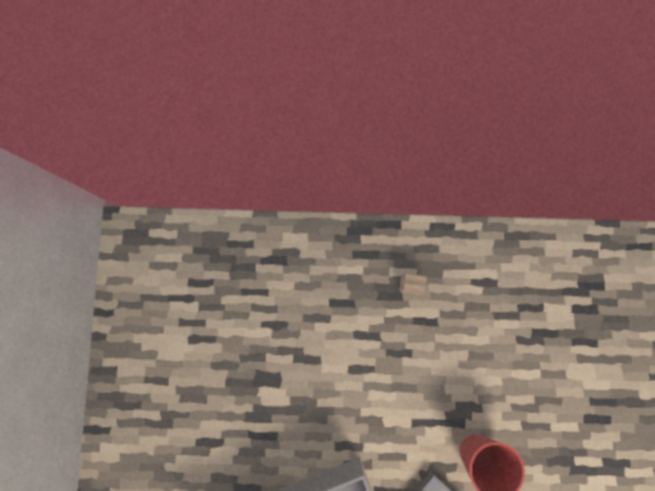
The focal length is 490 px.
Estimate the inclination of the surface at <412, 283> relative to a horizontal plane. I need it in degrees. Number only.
0
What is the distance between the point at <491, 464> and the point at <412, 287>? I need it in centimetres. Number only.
27.0
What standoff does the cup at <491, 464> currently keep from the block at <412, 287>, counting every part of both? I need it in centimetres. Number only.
20.4
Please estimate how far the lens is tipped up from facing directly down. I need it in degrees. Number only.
8
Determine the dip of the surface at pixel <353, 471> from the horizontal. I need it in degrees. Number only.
90
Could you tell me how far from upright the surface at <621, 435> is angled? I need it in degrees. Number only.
90
